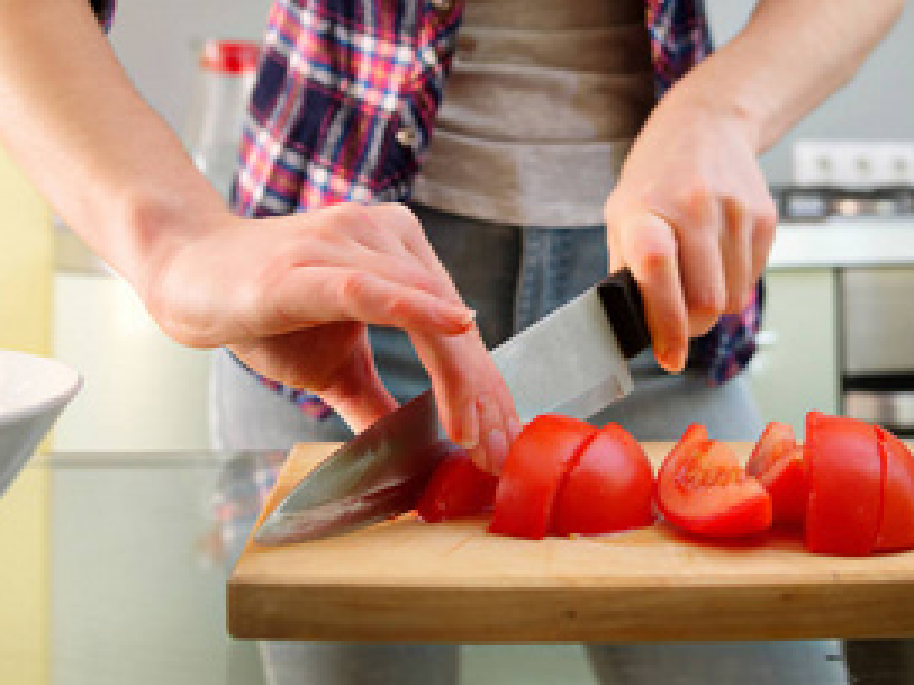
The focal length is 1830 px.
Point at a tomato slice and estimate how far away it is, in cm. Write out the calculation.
Pixel: (841, 484)
Edges: (841, 420), (844, 555)
Apparent size = √((844 − 841)² + (555 − 420)²) = 135 px
True size ≈ 5.7 cm
Depth = focal length × true size ÷ apparent size = 1830 × 5.7 ÷ 135 = 77.3 cm
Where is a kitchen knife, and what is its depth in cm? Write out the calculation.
Pixel: (416, 436)
Edges: (258, 541), (642, 312)
Apparent size = √((642 − 258)² + (541 − 312)²) = 447 px
True size ≈ 21.3 cm
Depth = focal length × true size ÷ apparent size = 1830 × 21.3 ÷ 447 = 87.2 cm
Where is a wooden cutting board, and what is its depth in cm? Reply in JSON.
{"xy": [682, 582], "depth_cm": 74.0}
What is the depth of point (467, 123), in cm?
106.7
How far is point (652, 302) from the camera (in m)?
0.87
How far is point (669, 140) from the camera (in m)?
0.91
